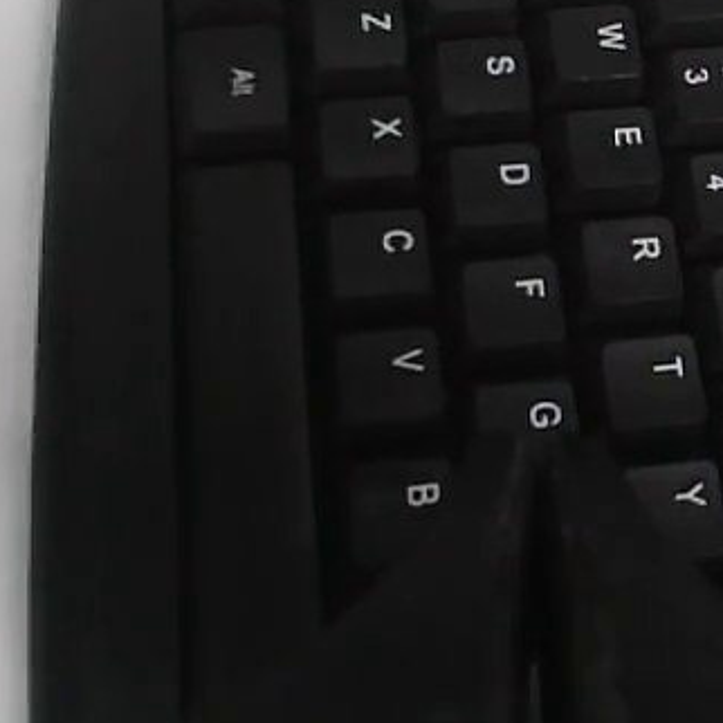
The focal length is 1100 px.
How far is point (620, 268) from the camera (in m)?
0.167
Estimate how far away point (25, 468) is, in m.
0.166
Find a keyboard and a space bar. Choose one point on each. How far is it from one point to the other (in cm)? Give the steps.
Keyboard: pixel (492, 104), depth ≈ 17.5 cm
Space bar: pixel (252, 578), depth ≈ 14.8 cm
Offset in the image plane ≈ 7.4 cm
Depth offset = 17.5 − 14.8 = 2.7 cm
Straight-line distance = √(offset in the image plane² + depth offset²) = √(7.4² + 2.7²) = 7.9 cm
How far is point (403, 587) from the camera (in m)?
0.082
